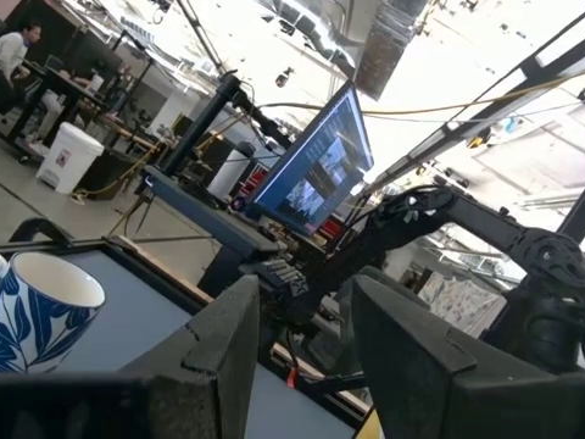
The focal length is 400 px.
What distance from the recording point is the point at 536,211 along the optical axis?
4231 millimetres

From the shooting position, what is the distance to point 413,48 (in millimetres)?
3475

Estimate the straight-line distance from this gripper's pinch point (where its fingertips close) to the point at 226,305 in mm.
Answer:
32

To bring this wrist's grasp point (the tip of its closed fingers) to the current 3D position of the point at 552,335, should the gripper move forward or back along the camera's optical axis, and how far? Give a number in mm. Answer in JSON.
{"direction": "forward", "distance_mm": 306}

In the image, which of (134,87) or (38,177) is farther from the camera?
(134,87)

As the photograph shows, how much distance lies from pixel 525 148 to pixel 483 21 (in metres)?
1.412

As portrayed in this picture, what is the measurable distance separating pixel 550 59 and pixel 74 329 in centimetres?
299.2

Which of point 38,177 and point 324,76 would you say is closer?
point 38,177

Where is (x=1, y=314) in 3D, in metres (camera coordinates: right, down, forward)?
(-0.212, 0.069, 0.273)

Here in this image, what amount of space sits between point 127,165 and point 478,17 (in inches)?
128.06

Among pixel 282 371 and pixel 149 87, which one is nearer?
pixel 282 371

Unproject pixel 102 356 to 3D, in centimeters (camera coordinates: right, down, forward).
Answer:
(-22.9, 16.6, 46.0)

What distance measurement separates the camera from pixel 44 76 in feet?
11.874

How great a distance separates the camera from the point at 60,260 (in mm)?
349

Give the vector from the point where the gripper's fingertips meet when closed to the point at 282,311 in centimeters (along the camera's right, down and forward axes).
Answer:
(-2.5, 15.4, 63.6)

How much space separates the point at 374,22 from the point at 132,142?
100.63 inches

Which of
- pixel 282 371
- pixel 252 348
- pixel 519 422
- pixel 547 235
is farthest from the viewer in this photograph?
pixel 282 371

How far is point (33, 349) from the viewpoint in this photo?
0.922 ft

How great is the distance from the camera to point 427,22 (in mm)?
3211

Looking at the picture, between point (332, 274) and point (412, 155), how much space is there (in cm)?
385.9

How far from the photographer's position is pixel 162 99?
4.526 m

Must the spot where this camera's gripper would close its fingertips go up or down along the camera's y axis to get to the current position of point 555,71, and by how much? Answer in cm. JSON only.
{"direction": "up", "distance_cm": 88.3}

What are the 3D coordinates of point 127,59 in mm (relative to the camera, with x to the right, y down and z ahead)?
(-1919, -1859, 4469)

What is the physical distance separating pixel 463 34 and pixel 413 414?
3624mm

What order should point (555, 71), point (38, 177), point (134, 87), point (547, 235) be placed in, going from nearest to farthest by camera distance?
point (547, 235), point (555, 71), point (38, 177), point (134, 87)

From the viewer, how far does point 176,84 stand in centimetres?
453.1

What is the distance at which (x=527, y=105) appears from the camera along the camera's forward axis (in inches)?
131.40
